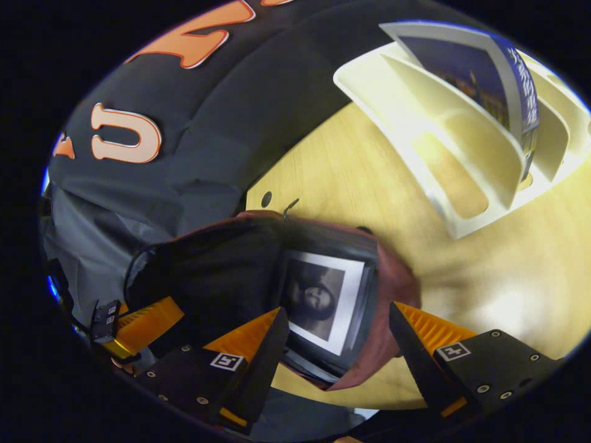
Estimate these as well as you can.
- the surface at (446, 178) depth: 21.0 centimeters
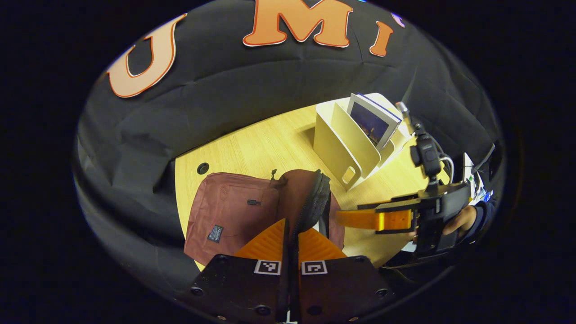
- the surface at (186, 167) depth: 49.5 centimeters
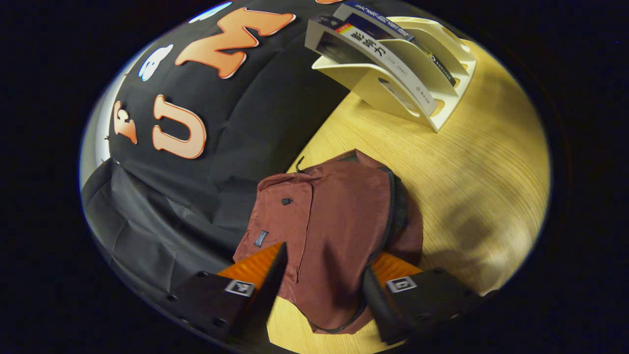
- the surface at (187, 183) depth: 63.6 centimeters
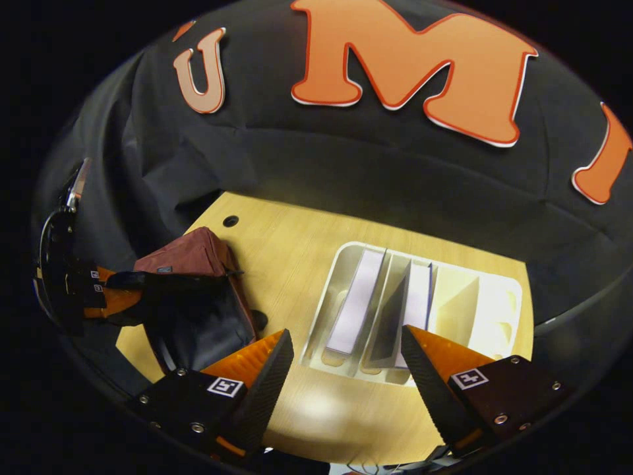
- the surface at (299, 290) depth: 47.0 centimeters
